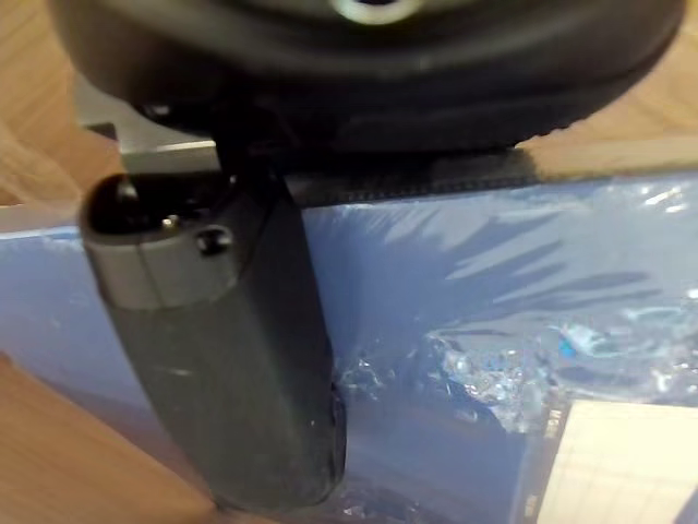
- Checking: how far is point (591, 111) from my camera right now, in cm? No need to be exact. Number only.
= 5
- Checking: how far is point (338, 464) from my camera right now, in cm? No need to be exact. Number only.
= 8
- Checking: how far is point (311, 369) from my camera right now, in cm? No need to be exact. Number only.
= 7
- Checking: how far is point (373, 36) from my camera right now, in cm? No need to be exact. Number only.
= 4
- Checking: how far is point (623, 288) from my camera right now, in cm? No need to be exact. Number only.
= 7
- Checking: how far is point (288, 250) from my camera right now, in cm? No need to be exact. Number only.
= 6
